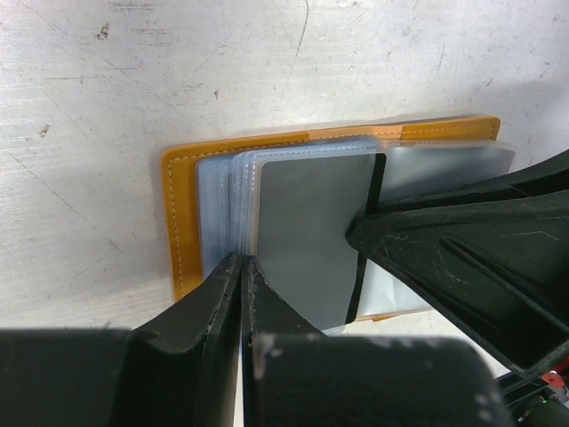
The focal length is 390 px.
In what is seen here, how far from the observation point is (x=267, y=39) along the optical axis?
12.9 centimetres

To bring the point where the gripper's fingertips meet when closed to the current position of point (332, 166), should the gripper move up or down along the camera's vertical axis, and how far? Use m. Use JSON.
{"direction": "up", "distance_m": 0.037}

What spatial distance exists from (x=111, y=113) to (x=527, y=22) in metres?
0.183

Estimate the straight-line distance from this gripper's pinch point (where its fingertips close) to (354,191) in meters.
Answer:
0.054

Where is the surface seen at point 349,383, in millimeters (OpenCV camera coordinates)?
(5, 13, 30)

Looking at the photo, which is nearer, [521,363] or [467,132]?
[521,363]

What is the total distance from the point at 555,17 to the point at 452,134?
7.0cm

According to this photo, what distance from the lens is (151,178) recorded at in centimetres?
13.2

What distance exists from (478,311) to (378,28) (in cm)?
11.4

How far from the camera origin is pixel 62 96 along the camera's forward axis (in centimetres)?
10.8

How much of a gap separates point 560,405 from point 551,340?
35.7 centimetres

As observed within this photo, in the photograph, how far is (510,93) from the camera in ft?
0.649

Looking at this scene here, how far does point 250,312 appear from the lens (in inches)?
3.42

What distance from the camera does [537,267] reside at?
0.140m

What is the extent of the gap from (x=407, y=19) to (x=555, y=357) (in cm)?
13.3

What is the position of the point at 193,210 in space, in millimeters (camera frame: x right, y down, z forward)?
(-35, -1, 145)

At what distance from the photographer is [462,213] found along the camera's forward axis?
5.66 inches

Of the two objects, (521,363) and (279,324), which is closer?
(279,324)

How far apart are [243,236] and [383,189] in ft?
0.210

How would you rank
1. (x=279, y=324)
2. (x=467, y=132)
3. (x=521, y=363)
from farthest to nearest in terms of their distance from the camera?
(x=467, y=132)
(x=521, y=363)
(x=279, y=324)

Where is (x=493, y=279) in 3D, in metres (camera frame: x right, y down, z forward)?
(0.076, 0.024, 0.146)

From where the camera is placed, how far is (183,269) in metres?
0.155

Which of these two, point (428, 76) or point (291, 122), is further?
point (428, 76)

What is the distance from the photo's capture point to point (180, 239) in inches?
5.82

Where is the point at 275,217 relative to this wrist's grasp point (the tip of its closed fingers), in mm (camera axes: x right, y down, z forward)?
(13, -17, 1)

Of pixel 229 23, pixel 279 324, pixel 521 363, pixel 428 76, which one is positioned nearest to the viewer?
pixel 279 324

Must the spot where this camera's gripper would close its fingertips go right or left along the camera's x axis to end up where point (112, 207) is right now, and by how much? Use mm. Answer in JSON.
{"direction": "left", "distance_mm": 43}
